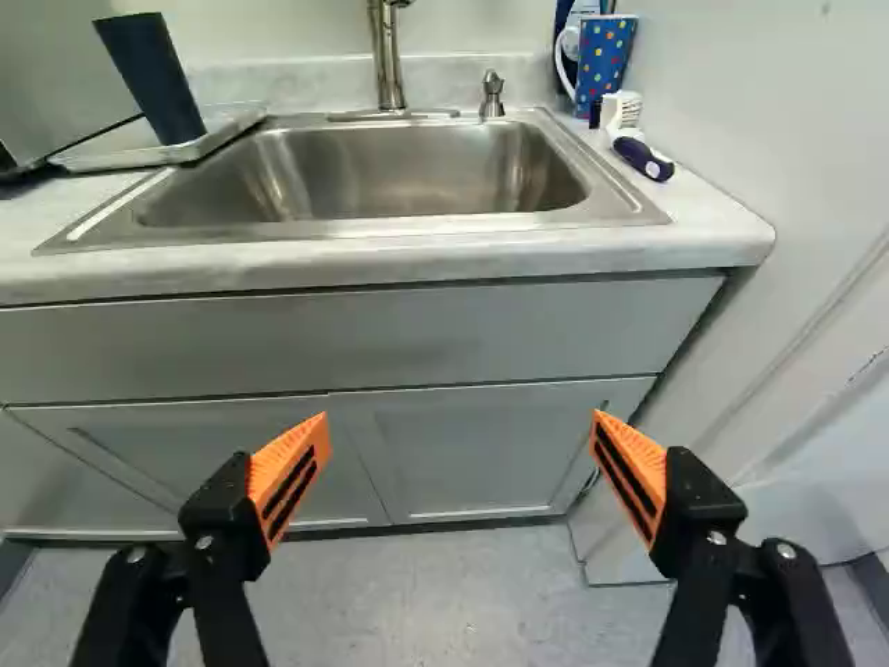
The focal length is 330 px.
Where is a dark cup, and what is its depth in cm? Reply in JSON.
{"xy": [136, 40], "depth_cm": 40.8}
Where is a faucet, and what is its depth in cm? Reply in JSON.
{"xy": [386, 40], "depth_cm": 53.5}
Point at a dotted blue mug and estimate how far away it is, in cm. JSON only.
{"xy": [606, 35], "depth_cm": 49.7}
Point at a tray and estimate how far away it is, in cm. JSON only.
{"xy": [236, 118], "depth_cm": 55.4}
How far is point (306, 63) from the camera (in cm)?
63.6
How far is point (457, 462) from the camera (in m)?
0.604
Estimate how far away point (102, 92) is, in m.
0.509
